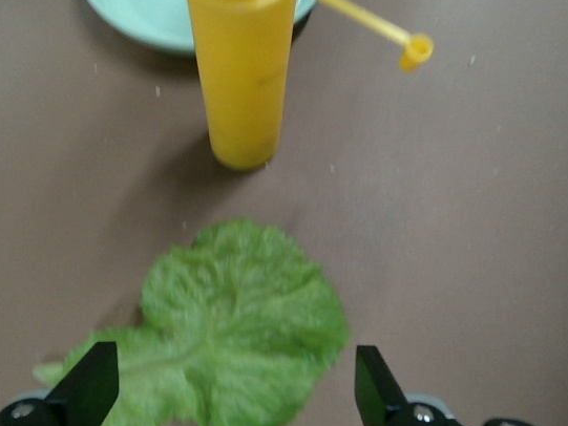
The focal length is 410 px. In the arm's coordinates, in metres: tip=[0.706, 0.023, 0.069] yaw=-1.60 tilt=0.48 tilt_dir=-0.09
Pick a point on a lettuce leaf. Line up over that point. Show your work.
Lettuce leaf: pixel (234, 331)
Where the gripper would land: (243, 354)
Offset right in the picture ≈ -0.005 m
Offset up in the picture ≈ 0.013 m
Picture right, in the arm's axes = (cos(yaw), sin(yaw)) = (cos(-1.60), sin(-1.60)) = (-0.029, -1.000)
Picture up, in the arm's axes = (-sin(yaw), cos(yaw)) = (1.000, -0.029)
Move = offset right * picture right + offset up * picture up = -0.005 * (-0.029, -1.000) + 0.013 * (1.000, -0.029) = (0.013, 0.005) m
Target = tip + move = (0.706, 0.023) + (0.013, 0.005) = (0.719, 0.028) m
Length of the move = sqrt(0.013^2 + 0.005^2) = 0.014 m
Lined up to begin with (within 0.02 m)? 0.014 < 0.02, so yes
